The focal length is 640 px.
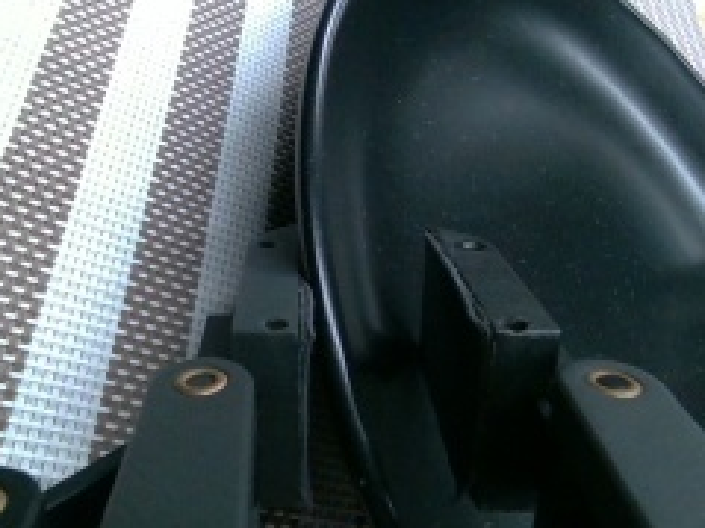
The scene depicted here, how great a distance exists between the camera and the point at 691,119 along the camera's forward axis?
214 millimetres

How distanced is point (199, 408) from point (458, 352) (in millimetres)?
35

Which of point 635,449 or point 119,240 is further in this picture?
point 119,240

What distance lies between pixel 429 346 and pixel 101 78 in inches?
2.84

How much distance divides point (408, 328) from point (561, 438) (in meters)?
0.04

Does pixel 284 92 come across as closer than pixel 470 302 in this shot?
No

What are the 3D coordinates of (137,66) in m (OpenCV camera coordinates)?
(-0.040, -0.036, 0.114)

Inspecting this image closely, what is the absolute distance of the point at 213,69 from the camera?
125 mm

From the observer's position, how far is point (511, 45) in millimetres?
182

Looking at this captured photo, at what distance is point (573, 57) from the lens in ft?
0.65

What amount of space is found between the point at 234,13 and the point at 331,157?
2.04 inches

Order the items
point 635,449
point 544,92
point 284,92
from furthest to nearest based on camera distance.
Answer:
1. point 544,92
2. point 284,92
3. point 635,449

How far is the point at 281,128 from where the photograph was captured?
129 millimetres

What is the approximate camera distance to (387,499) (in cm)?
7.3

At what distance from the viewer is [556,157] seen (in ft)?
0.61

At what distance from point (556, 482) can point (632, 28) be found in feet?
0.56

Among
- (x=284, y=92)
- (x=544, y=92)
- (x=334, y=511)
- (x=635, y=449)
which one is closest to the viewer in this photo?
(x=635, y=449)

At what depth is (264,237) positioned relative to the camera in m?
0.11

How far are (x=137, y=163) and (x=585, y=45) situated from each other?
0.491 feet

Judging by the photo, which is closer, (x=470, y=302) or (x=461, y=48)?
(x=470, y=302)

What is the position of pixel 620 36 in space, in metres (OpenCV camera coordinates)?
(0.082, -0.070, 0.200)

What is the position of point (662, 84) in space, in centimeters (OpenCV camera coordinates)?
(9.8, -5.8, 20.9)

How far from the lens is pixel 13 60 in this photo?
0.327ft
